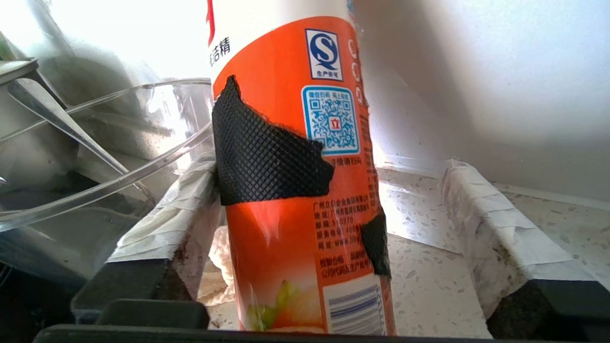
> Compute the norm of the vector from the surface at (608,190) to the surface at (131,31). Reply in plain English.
The surface at (131,31) lies at a distance from the surface at (608,190) of about 34.5 centimetres.
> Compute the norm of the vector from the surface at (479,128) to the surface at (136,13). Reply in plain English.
The surface at (136,13) lies at a distance from the surface at (479,128) of about 27.3 centimetres.
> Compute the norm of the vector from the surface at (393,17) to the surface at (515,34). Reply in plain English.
The surface at (515,34) lies at a distance from the surface at (393,17) of about 5.1 centimetres.
